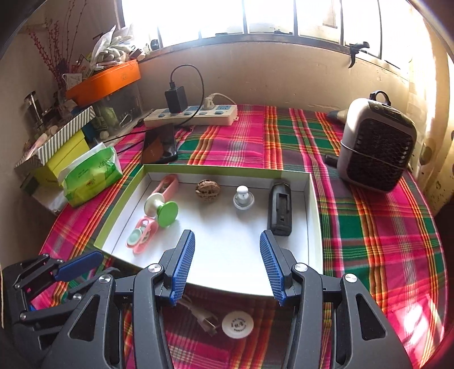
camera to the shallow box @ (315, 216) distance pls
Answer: roughly 0.165m
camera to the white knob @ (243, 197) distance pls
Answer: roughly 0.203m
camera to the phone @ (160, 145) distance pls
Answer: roughly 0.333m
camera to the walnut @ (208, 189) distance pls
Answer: roughly 0.213m
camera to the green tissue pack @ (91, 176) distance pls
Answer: roughly 0.253m
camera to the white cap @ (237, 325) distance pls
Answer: roughly 0.114m
